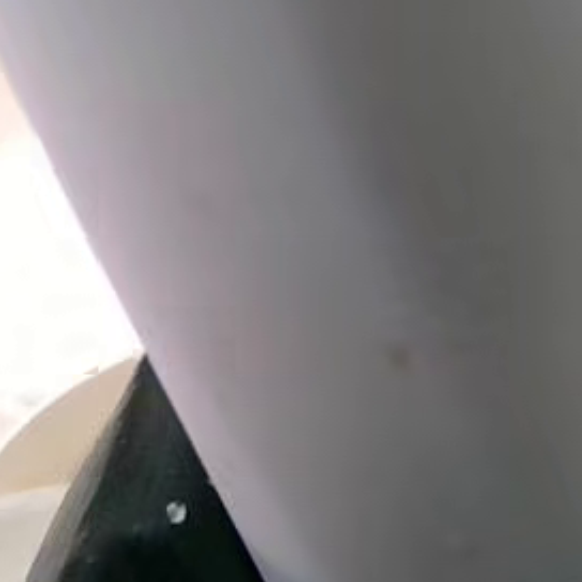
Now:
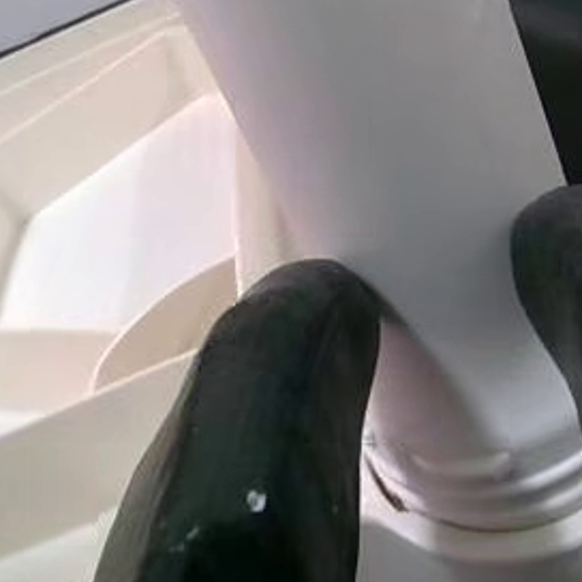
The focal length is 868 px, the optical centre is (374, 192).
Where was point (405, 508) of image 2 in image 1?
out of view
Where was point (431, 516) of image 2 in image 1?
out of view
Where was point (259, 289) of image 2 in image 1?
on the gripper
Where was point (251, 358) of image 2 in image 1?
on the gripper
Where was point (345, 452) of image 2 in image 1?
on the gripper
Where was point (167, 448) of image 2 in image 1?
on the gripper
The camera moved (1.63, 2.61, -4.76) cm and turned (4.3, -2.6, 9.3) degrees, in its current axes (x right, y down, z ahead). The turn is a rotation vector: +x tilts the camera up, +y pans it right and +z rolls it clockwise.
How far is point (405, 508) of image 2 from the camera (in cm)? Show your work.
Match in image 1: out of view, so can't triangulate
Depth by eye ~ 12.2 cm
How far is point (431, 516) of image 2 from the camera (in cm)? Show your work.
Match in image 1: out of view, so can't triangulate
Depth by eye ~ 12.1 cm
